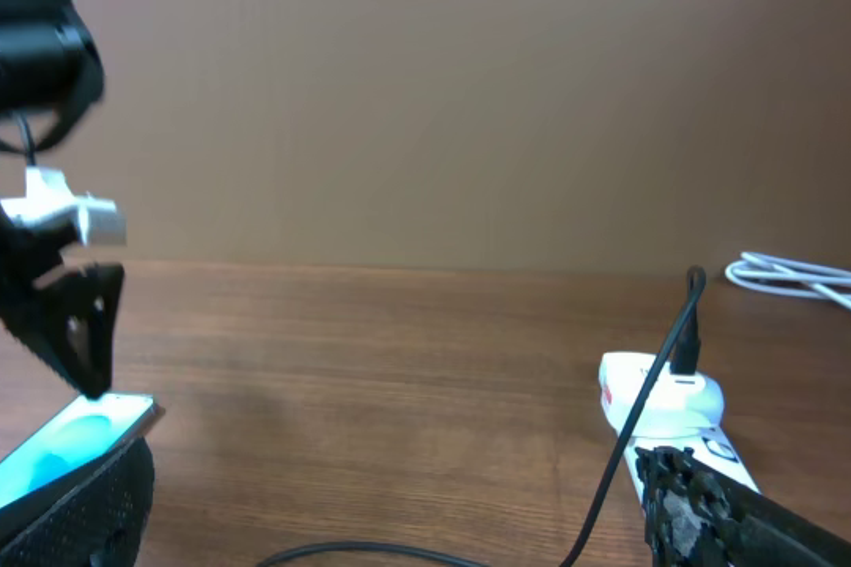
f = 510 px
Should the jaws be shifted right to match up with the phone @ (95, 424)?

no

Is the gripper going to be short of the phone @ (95, 424) even after moving 500 mm in the direction it points?

no

